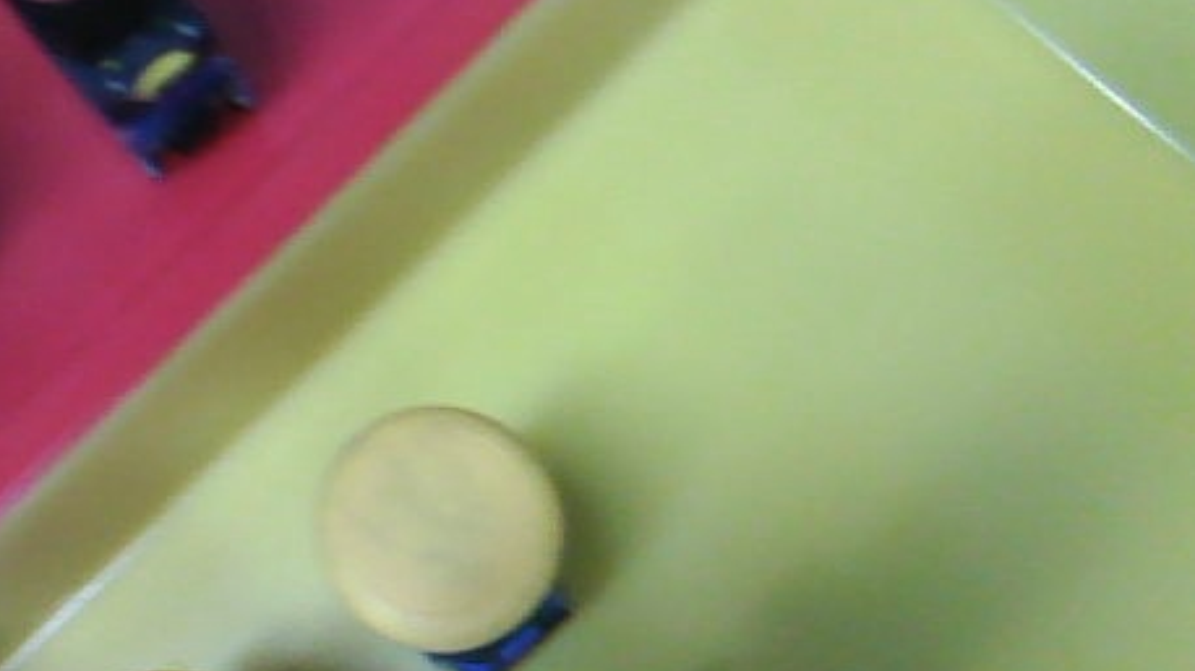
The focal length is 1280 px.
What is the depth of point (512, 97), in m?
0.273
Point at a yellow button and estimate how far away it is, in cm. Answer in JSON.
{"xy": [442, 528], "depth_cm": 19.5}
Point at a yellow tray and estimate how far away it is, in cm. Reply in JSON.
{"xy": [864, 228], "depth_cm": 28.0}
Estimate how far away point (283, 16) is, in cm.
29.9
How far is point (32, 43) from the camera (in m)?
0.301
